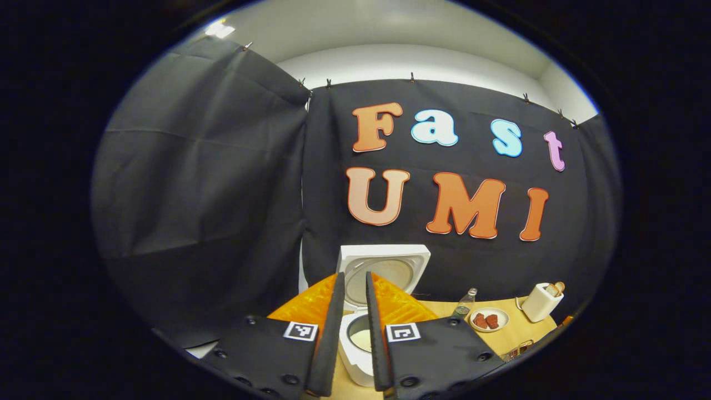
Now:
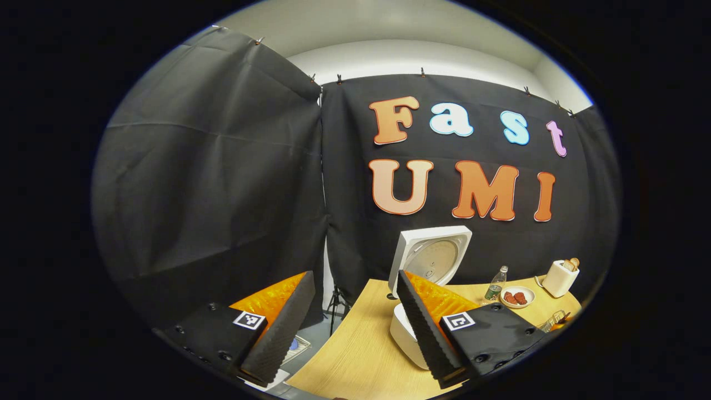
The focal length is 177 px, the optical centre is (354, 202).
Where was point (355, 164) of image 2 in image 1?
[335, 170]
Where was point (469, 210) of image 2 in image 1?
[445, 225]
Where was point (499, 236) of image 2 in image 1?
[477, 255]
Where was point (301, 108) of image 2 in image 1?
[285, 113]
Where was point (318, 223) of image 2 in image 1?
[293, 227]
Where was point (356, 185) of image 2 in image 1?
[334, 192]
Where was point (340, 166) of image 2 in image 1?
[318, 172]
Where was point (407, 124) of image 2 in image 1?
[388, 132]
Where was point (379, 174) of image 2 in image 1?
[355, 182]
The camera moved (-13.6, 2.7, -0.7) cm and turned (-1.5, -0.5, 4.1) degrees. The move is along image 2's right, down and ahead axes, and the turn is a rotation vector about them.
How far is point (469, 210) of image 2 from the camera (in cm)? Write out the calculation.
In image 1: (445, 225)
Lens distortion: too large to triangulate
Depth ≈ 76.7 cm
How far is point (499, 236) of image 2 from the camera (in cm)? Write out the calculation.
In image 1: (477, 255)
Lens distortion: too large to triangulate
Depth ≈ 69.4 cm
